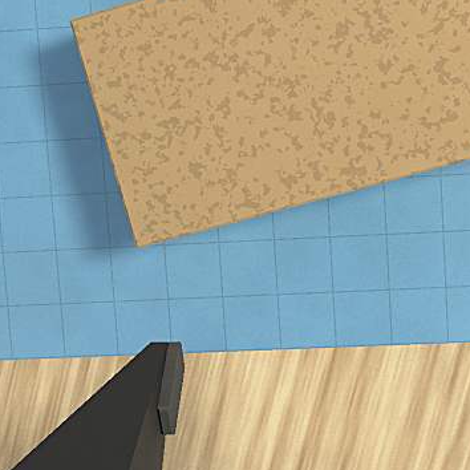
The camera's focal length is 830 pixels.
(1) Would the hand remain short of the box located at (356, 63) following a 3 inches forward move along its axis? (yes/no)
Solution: yes
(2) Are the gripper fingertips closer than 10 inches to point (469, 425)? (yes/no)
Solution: yes
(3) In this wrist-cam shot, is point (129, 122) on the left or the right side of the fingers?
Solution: left
